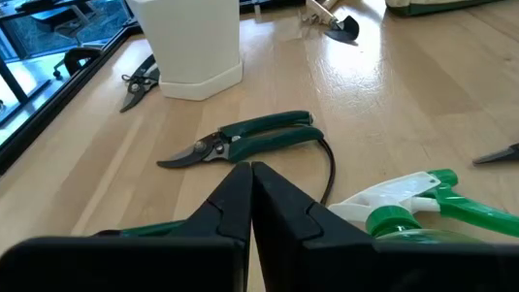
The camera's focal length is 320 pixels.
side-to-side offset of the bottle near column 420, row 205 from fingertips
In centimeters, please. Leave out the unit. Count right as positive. 12.0
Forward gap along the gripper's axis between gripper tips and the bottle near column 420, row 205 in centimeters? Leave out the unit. 7.5
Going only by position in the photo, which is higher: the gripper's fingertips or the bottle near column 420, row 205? the gripper's fingertips
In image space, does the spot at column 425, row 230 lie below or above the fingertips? below
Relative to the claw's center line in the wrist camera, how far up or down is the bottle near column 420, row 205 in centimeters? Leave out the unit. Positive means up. -6.5
